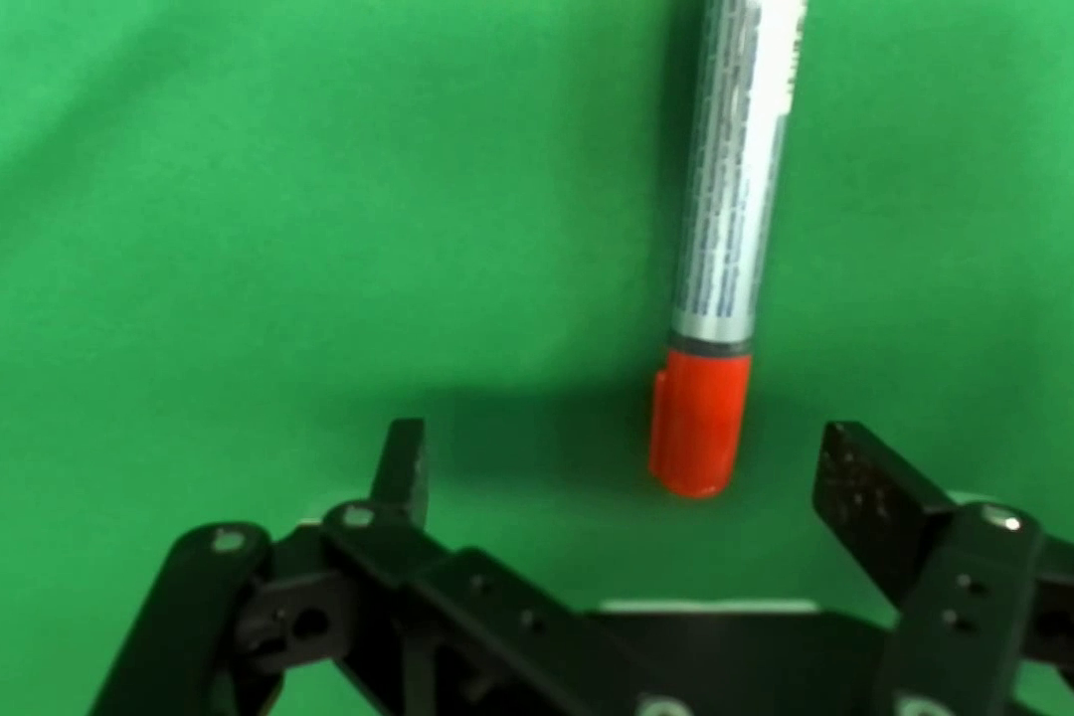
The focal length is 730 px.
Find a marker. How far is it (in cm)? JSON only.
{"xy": [700, 319], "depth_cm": 15.0}
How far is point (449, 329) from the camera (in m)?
0.165
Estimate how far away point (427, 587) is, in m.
0.091
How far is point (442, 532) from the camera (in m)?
0.183
